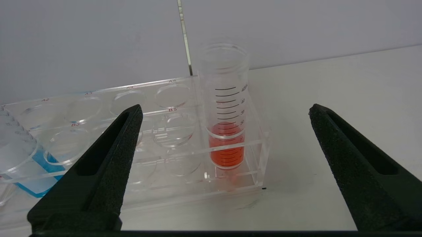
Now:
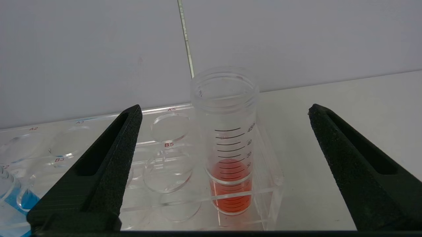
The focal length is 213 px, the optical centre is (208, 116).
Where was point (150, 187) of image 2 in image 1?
[156, 147]
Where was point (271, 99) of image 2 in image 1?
[265, 70]
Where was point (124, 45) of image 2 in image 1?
[126, 18]
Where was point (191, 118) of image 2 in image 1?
[190, 88]
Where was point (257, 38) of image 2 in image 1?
[252, 10]
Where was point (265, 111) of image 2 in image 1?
[259, 81]
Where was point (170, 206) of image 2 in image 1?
[174, 162]
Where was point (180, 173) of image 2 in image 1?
[182, 135]
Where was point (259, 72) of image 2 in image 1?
[254, 44]
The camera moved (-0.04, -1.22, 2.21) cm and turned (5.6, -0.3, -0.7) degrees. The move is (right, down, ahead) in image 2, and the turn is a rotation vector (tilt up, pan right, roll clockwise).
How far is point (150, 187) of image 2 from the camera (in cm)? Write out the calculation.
In image 1: (156, 147)
Lens distortion: small
Corrected for the turn = (156, 147) rotated by (-5.6, 0.3, 0.7) degrees = (156, 168)
Shift in y = 168 − 187 = -19 px
Pixels from centre = 168 − 116 = 52 px
Depth = (focal length × move down − pixels from centre × move ahead) ÷ shift = (213 × (-1.22) − 52 × 2.21) ÷ (-19) = (-259.86 − 114.92) ÷ (-19) = -374.78 ÷ (-19) = 19.7 cm
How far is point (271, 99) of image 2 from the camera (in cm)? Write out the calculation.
In image 1: (265, 70)
Lens distortion: small
Corrected for the turn = (265, 70) rotated by (-5.6, 0.3, 0.7) degrees = (266, 92)
Shift in y = 92 − 99 = -7 px, too small to triangulate
Depth by eye ≈ 28.6 cm
